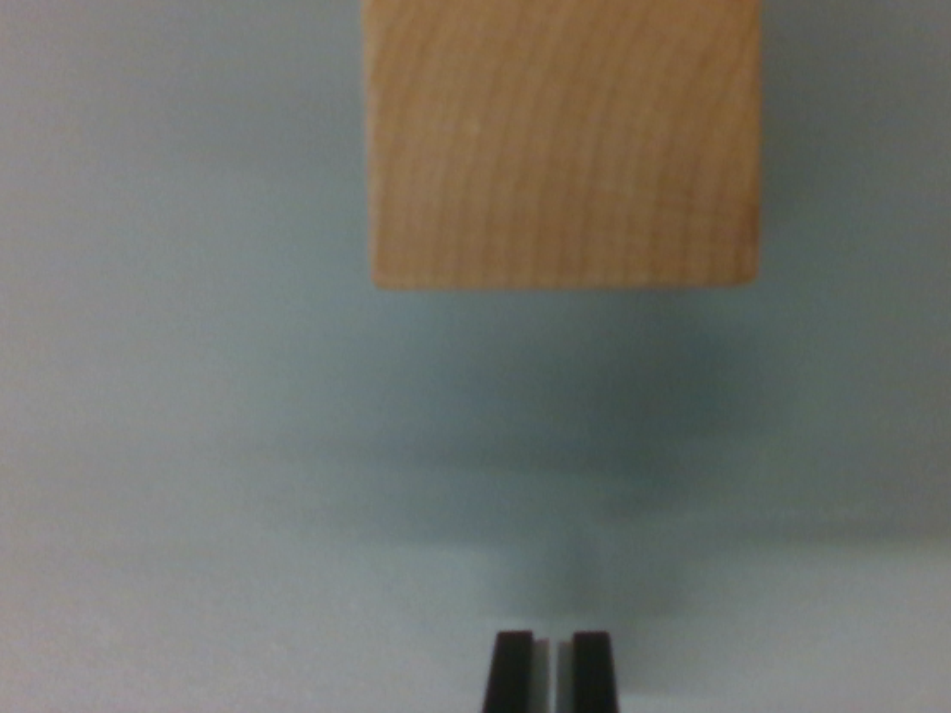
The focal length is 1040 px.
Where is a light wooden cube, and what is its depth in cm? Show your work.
Location: (562, 35)
Endpoints: (368, 88), (759, 88)
Size in the image = 759 - 368 = 391 px
Real size ≈ 4.3 cm
Distance from the camera = focal length · real size / size in the image = 1040 · 4.3 / 391 = 11.4 cm
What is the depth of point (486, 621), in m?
0.162
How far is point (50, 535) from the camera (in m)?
0.160
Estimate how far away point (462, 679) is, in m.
0.163
